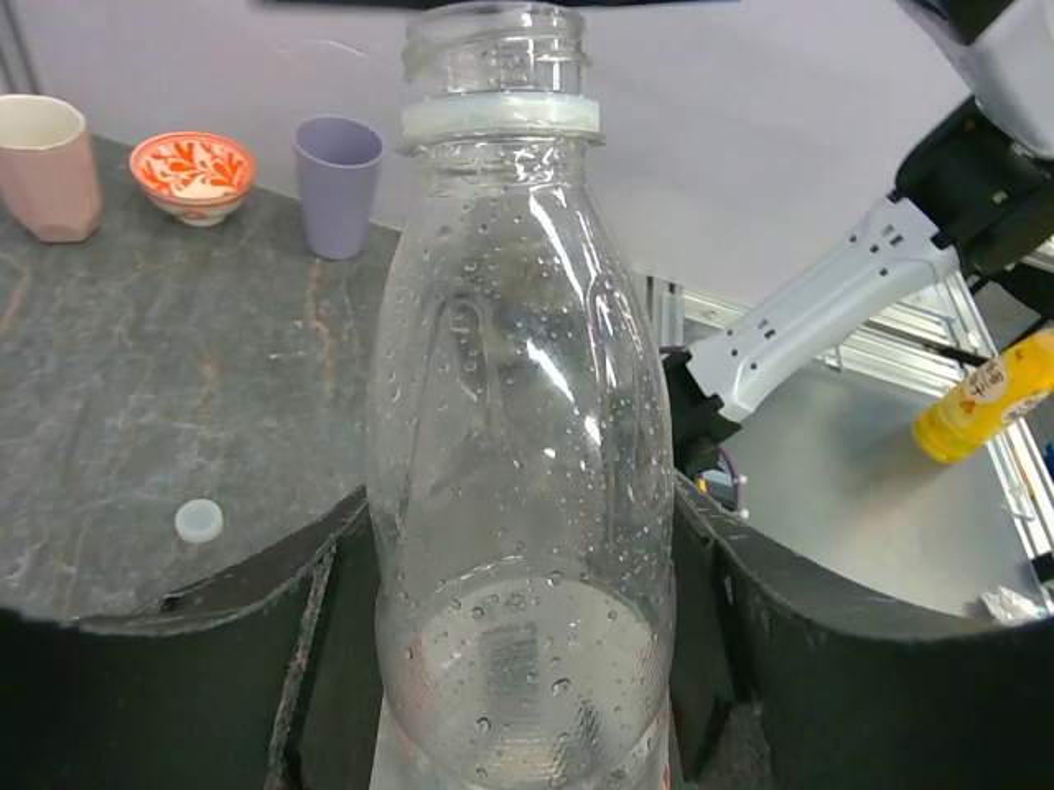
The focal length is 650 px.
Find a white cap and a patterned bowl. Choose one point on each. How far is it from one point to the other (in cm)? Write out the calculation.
White cap: pixel (200, 519), depth ≈ 48.5 cm
Patterned bowl: pixel (195, 173), depth ≈ 69.0 cm
Difference in the image plane ≈ 35.3 cm
Depth difference = 69.0 - 48.5 = 20.5 cm
Distance = √(difference in the image plane² + depth difference²) = √(35.3² + 20.5²) = 40.8 cm
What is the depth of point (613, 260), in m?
0.10
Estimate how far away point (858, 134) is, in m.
0.66
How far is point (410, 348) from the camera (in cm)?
9.4
